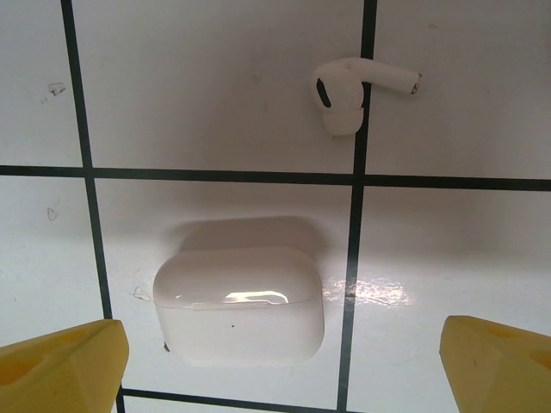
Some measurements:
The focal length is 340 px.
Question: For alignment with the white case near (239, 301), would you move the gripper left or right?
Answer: left

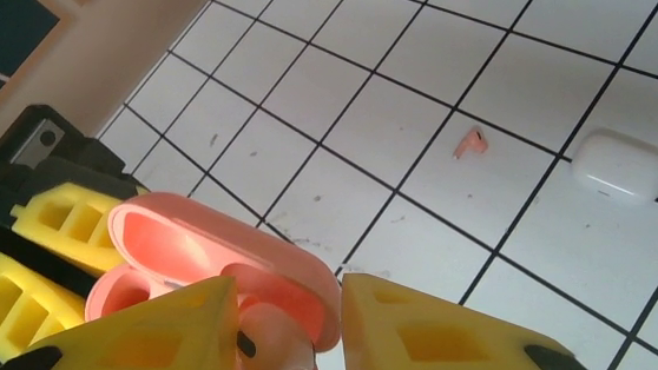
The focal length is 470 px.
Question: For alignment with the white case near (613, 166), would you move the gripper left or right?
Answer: right

